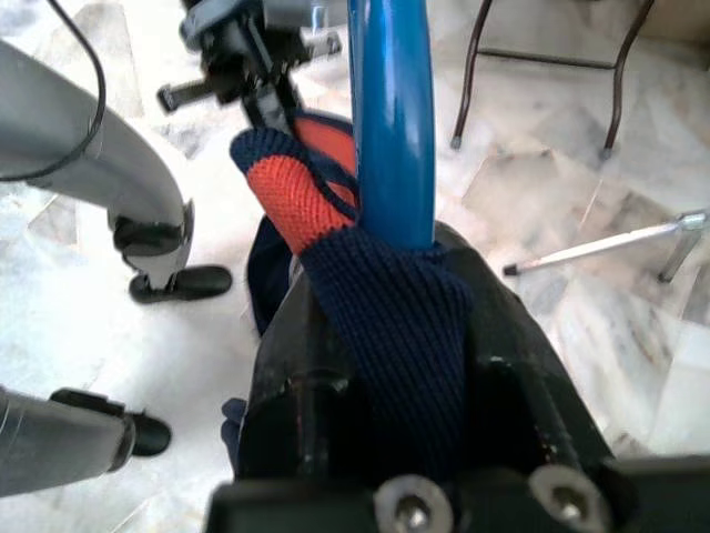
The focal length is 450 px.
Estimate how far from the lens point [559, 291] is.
Seen from the camera, point [559, 291] lies at a depth of 108.5 centimeters.

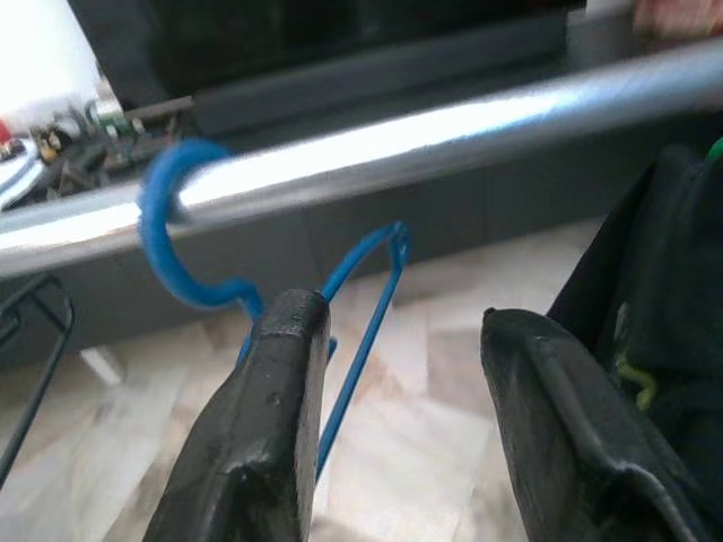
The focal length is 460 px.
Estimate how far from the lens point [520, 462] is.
Seen from the camera, point [520, 462] lies at a depth of 7.8 centimeters.

